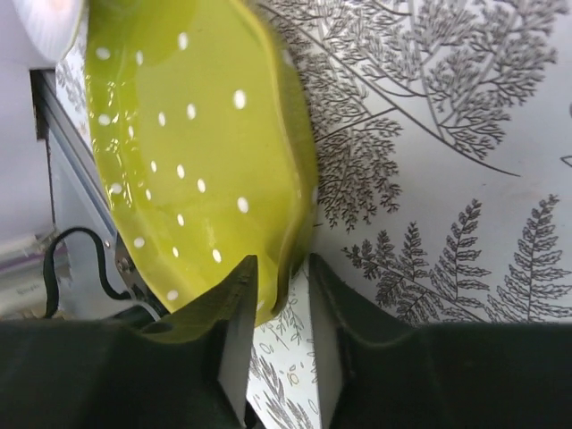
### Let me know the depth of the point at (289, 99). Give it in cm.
approx. 11.7cm

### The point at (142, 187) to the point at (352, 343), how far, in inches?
approx. 8.4in

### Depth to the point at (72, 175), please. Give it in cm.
approx. 39.1cm

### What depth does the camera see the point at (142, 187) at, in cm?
approx. 23.7cm

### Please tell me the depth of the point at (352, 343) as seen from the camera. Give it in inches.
approx. 2.3in

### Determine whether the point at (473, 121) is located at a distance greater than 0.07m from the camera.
yes

